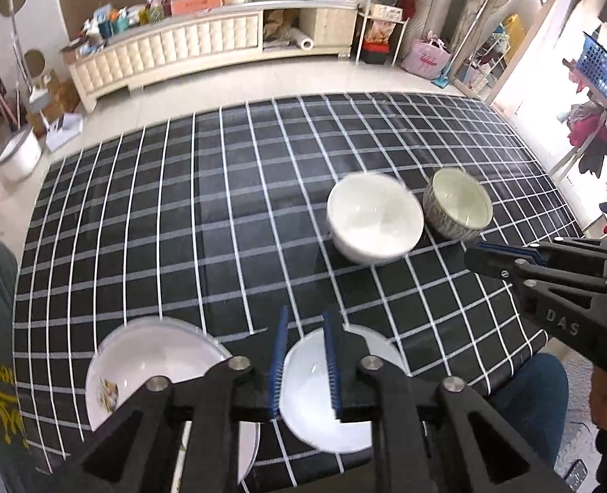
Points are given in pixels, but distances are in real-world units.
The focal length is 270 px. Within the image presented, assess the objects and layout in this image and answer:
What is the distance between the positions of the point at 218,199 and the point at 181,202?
0.175 ft

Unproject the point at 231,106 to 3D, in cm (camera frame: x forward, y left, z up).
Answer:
(44.5, 13.5, 26.2)

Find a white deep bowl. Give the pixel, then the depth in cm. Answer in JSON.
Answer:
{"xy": [375, 220], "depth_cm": 33.7}

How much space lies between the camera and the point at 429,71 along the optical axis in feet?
4.63

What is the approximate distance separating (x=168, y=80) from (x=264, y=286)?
1.59m

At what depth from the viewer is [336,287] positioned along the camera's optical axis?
301 mm

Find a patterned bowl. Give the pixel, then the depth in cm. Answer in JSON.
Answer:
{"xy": [458, 205], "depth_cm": 35.7}

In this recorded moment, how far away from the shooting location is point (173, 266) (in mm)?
297

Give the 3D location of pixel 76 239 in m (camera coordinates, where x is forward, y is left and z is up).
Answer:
(0.297, 0.341, 0.008)

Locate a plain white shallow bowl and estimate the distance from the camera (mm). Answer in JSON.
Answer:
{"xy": [313, 403], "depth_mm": 231}

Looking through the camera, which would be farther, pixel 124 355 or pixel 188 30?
pixel 188 30

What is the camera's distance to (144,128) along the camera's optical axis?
0.41 metres

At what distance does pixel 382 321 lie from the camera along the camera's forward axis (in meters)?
0.28

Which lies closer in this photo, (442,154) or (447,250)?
(447,250)

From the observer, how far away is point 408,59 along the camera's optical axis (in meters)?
1.42

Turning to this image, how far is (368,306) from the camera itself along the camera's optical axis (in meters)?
0.29

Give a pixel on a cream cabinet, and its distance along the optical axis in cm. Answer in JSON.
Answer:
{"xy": [212, 51], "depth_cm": 115.5}

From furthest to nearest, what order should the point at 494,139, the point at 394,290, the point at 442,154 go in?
the point at 494,139, the point at 442,154, the point at 394,290

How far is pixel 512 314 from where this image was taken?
0.29 m

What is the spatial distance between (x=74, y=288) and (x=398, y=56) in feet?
6.79

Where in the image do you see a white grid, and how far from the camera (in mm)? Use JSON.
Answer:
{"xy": [212, 218], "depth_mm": 330}

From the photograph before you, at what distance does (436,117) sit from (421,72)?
1.41 metres
